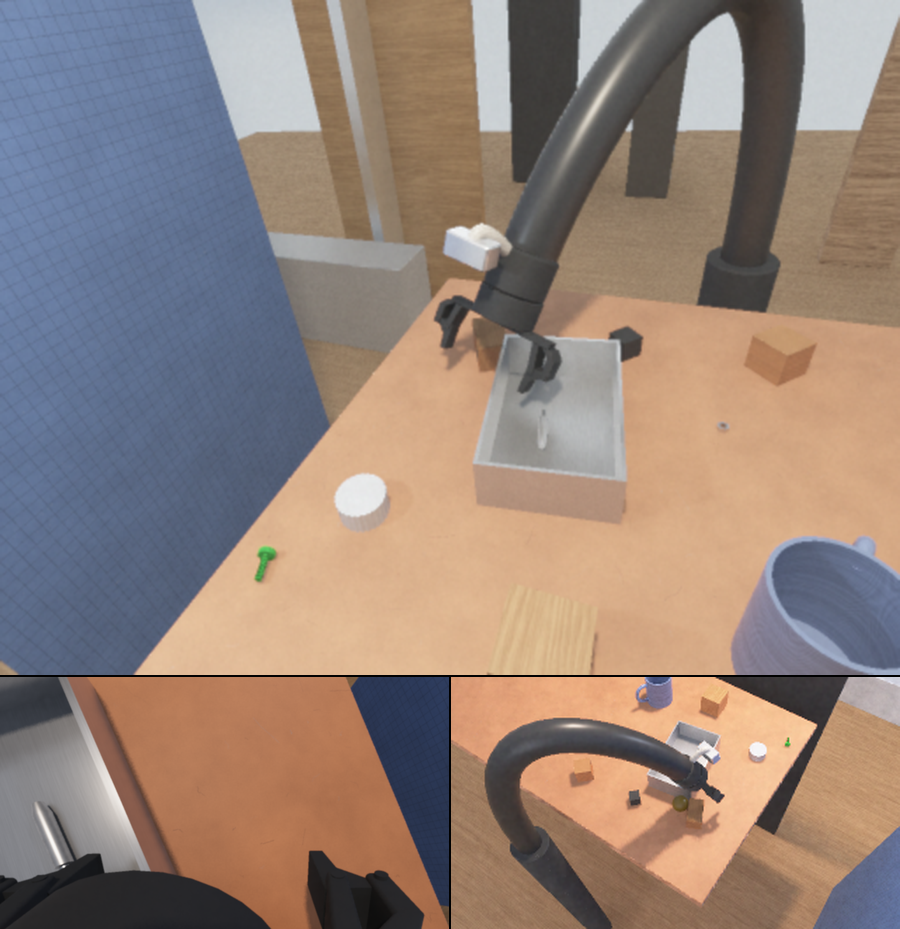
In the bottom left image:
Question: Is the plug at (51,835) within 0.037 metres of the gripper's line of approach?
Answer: No.

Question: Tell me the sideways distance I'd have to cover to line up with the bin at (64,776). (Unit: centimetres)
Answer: 8.9 centimetres left.

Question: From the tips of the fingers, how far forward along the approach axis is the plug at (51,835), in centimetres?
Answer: About 2.0 centimetres.

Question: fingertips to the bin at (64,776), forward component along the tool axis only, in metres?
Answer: About 0.044 metres.

